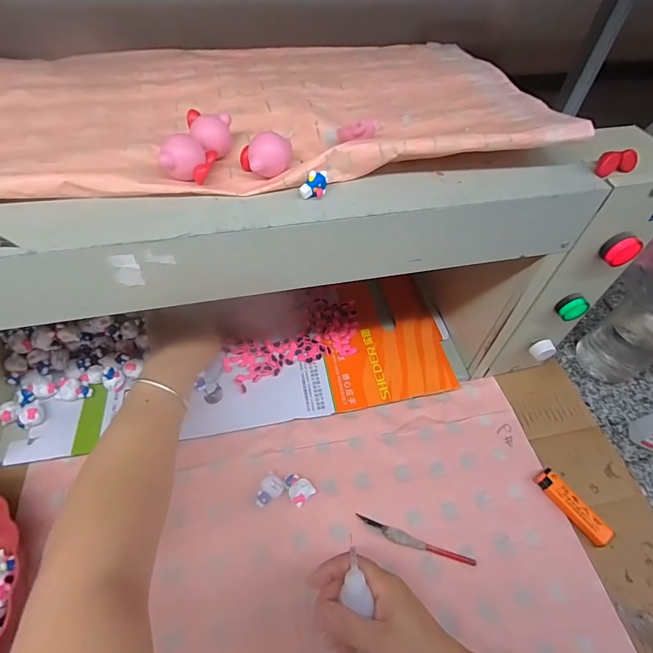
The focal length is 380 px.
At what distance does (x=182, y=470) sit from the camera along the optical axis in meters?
0.412

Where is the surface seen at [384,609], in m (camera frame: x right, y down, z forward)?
(0.046, 0.226, 0.306)

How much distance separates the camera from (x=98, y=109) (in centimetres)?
32.4

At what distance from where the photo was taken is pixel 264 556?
0.376 m

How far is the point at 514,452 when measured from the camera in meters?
0.445

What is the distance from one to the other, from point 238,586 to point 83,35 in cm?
273.2

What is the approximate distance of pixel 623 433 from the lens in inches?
18.38

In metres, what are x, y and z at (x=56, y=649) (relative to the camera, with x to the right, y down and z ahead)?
(-0.142, 0.170, 0.201)

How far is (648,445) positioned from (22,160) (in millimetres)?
670

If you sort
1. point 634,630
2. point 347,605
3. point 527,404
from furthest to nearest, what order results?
point 527,404 > point 634,630 > point 347,605

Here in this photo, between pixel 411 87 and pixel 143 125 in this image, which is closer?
pixel 143 125

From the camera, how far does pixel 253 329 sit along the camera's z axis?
0.517 metres

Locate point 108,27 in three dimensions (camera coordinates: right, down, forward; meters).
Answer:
(-1.187, -1.622, 2.081)

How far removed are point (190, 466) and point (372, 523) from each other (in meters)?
0.201

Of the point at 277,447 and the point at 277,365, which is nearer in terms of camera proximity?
the point at 277,447

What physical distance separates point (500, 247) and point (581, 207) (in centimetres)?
6.2

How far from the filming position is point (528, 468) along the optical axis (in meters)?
0.435

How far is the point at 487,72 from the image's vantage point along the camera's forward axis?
1.208 feet

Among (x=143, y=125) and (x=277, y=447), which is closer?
(x=143, y=125)

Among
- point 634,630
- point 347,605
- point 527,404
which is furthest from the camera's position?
point 527,404

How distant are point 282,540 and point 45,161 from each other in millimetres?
383

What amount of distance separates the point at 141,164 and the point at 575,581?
1.721 ft

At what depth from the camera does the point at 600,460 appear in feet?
1.440
